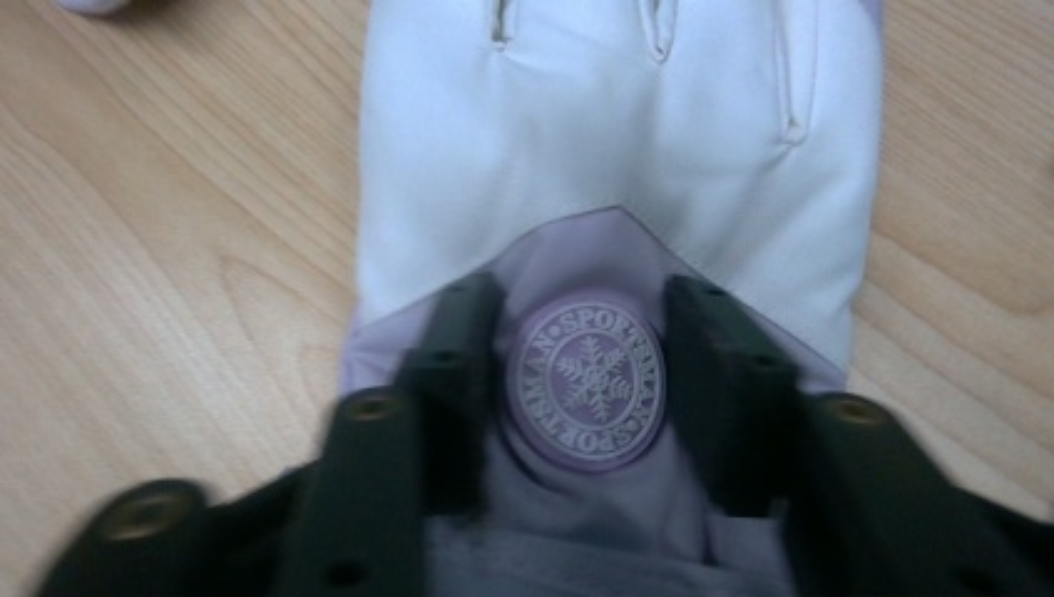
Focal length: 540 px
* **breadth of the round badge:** 27 mm
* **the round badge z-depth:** 92 mm
